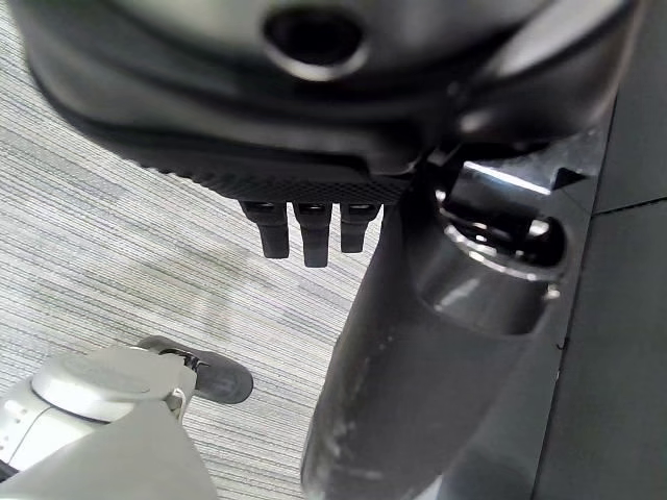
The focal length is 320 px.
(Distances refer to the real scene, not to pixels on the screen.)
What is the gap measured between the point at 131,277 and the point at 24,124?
0.27 meters

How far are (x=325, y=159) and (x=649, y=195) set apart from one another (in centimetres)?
86.4

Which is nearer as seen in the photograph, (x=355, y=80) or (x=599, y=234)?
(x=355, y=80)

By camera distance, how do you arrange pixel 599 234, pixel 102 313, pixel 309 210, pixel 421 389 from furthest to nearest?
pixel 599 234
pixel 102 313
pixel 309 210
pixel 421 389

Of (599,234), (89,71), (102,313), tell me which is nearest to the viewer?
(89,71)

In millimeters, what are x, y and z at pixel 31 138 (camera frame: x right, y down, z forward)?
(-467, -184, 465)

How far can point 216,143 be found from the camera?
0.186ft

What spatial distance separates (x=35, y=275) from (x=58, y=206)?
105 millimetres

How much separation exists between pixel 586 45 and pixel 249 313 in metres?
0.59

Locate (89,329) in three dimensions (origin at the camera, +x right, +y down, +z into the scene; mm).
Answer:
(-390, 101, 481)

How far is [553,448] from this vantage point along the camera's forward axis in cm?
61.5

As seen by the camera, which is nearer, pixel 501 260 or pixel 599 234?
pixel 501 260

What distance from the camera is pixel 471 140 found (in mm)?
55

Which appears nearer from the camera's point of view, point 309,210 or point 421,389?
point 421,389

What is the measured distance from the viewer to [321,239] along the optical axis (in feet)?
0.70

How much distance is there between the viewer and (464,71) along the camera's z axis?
44 millimetres

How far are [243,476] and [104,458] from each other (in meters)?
0.51

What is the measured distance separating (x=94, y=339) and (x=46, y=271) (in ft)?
0.39

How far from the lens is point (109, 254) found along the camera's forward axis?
497mm

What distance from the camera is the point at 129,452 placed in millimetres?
159

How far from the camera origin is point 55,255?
18.47 inches

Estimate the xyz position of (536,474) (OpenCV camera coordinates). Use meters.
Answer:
(0.373, 0.420, 0.631)

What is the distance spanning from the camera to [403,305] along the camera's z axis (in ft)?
0.22
